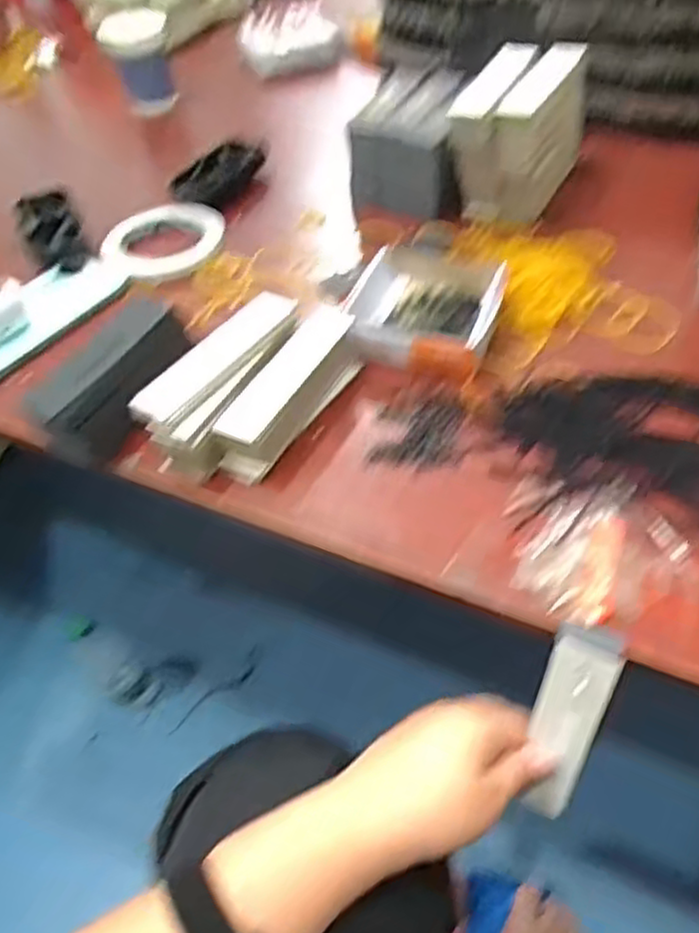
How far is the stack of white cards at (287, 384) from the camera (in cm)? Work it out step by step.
Edges: (352, 318), (220, 469)
Actual size ≈ 13.6 cm
Size in the image = √((352 − 220)² + (469 − 318)²) = 201 px
Focal length ≈ 710 px
Distance from the camera = focal length × actual size ÷ size in the image = 710 × 13.6 ÷ 201 = 48.0 cm
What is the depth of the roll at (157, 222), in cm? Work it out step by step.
Edges: (104, 264), (225, 223)
Actual size ≈ 11.4 cm
Size in the image = √((225 − 104)² + (264 − 223)²) = 128 px
Distance from the camera = focal length × actual size ÷ size in the image = 710 × 11.4 ÷ 128 = 63.2 cm
